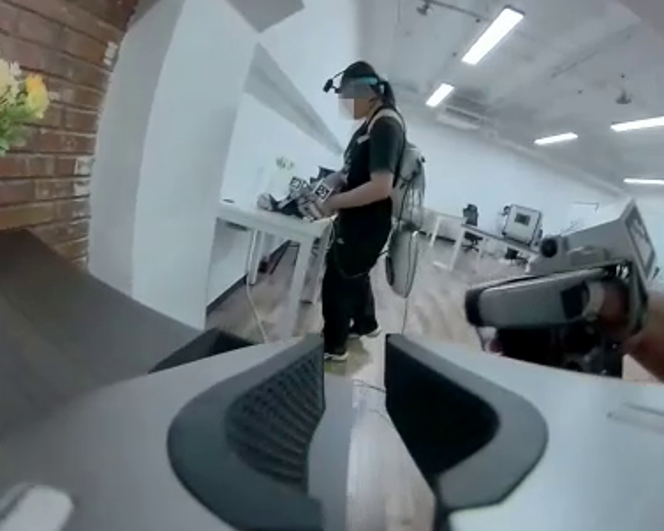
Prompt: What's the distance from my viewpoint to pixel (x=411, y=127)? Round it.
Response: 408 centimetres

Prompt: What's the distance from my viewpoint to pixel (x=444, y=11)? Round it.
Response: 191 centimetres

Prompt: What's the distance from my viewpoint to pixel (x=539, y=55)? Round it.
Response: 207 centimetres

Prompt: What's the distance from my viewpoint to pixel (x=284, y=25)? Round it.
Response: 93 centimetres

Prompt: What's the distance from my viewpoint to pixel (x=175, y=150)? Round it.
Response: 65 centimetres

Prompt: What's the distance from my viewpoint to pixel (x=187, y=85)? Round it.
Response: 58 centimetres

